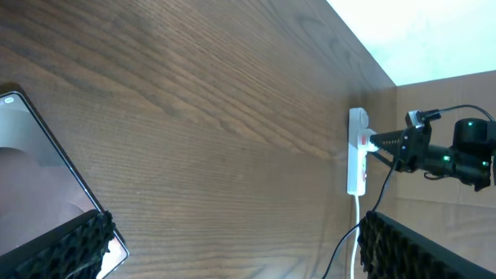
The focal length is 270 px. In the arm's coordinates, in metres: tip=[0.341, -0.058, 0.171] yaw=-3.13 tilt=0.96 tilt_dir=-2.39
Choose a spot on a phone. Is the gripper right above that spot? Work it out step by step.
Phone: pixel (31, 192)
Going straight down, the gripper lands at: (79, 190)
Offset right in the picture ~ -0.031 m
Offset up in the picture ~ 0.000 m
Picture right, in the arm's axes = (cos(yaw), sin(yaw)) = (cos(-3.13), sin(-3.13)) = (-1.000, -0.012)
Picture up, in the arm's axes = (-sin(yaw), cos(yaw)) = (0.012, -1.000)
Move = offset right * picture right + offset up * picture up = -0.031 * (-1.000, -0.012) + 0.000 * (0.012, -1.000) = (0.031, 0.000) m
Goal = tip + move = (0.341, -0.058) + (0.031, 0.000) = (0.372, -0.058) m
Distance to move = sqrt(0.031**2 + 0.000**2) = 0.031 m
Lined up (within 0.02 m)? 0.031 >= 0.02, so no
